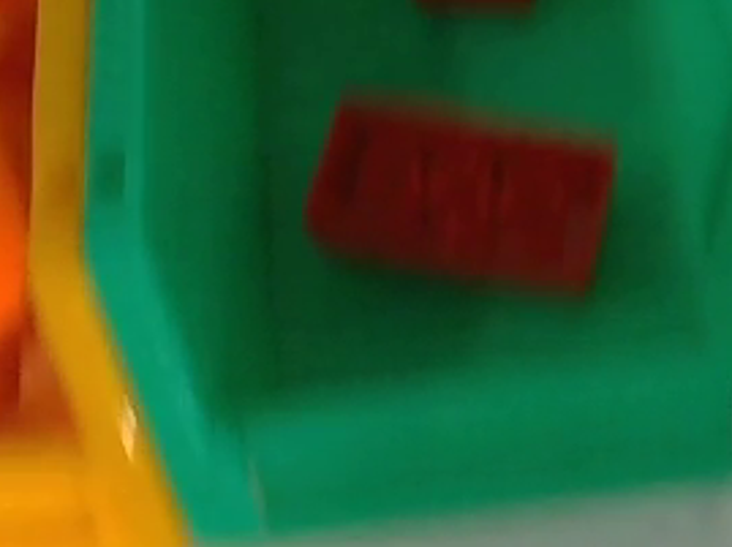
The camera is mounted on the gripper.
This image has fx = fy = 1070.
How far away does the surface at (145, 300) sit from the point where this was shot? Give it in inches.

Around 7 in

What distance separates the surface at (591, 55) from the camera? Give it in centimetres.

Around 26 cm

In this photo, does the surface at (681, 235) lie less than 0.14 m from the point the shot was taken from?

No

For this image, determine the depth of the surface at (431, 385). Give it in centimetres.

Around 19 cm

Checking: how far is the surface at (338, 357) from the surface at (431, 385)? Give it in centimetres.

Around 6 cm

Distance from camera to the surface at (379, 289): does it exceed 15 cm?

Yes

